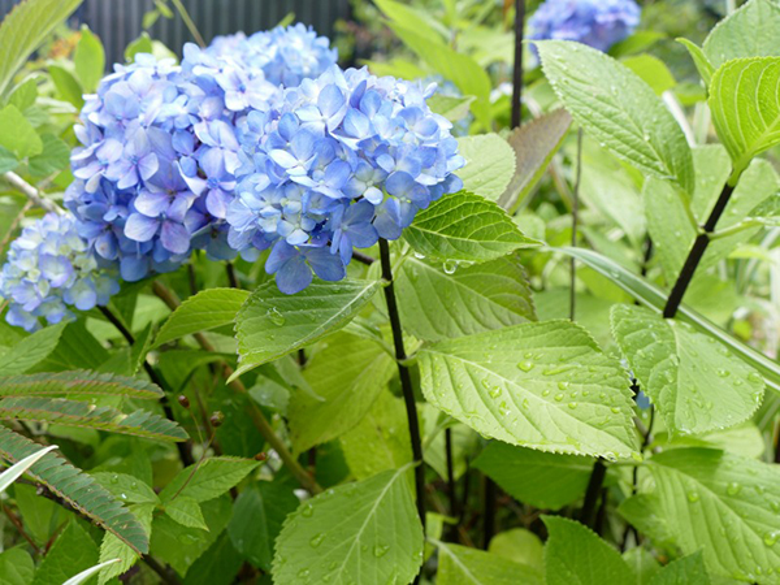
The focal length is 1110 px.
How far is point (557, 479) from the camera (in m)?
0.887
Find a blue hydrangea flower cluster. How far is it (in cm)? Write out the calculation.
Pixel: (174, 147)
Edges: (94, 248), (291, 27)
Span in pixels = √((291 − 94)² + (248 − 27)²) = 296 px
True span ≈ 20.3 cm
Distance = focal length × true span / span in pixels = 1110 × 20.3 / 296 = 76.1 cm
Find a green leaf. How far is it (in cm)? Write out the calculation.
Pixel: (534, 389)
Edges: (417, 358), (631, 412)
Span in pixels = √((631 − 417)² + (412 − 358)²) = 221 px
True span ≈ 13.3 cm
Distance = focal length × true span / span in pixels = 1110 × 13.3 / 221 = 66.8 cm
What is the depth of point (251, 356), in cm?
62.4
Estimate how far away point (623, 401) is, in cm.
64.8
